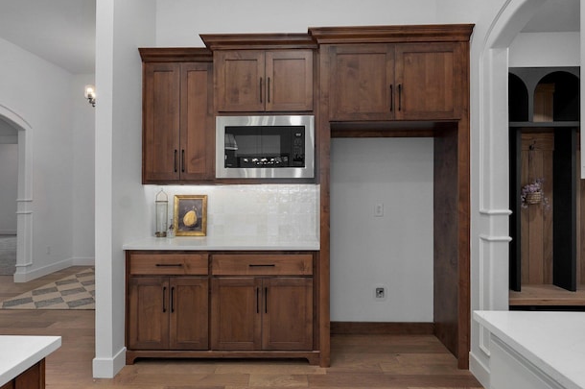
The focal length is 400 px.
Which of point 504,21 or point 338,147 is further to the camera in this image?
point 338,147

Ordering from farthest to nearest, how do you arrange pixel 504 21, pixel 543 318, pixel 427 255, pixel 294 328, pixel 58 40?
pixel 58 40, pixel 427 255, pixel 294 328, pixel 504 21, pixel 543 318

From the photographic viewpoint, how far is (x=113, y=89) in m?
2.88

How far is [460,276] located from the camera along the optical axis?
3.00 meters

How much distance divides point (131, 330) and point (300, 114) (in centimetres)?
214

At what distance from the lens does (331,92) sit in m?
3.06

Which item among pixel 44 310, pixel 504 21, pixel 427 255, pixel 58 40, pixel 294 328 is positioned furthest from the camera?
pixel 58 40

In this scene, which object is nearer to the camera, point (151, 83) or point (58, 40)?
point (151, 83)

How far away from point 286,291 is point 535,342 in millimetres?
2003

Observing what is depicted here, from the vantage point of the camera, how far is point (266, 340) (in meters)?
3.05

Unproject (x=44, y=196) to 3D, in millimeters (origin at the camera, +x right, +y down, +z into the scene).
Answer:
(-3849, 30, 6194)

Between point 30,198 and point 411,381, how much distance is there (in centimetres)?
573

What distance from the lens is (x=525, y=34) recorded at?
3.32 m

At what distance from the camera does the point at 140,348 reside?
3.07 m

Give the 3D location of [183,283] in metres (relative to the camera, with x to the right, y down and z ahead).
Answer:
(-0.84, 0.68, 3.06)

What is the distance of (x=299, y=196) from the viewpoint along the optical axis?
368 centimetres

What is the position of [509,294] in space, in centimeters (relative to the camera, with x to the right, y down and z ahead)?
(157, 72, 289)

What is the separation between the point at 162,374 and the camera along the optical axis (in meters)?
2.92

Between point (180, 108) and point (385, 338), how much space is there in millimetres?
2705

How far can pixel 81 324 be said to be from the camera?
13.0 feet

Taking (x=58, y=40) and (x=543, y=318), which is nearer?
(x=543, y=318)

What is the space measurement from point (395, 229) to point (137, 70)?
8.68ft

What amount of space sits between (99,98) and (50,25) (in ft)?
9.39
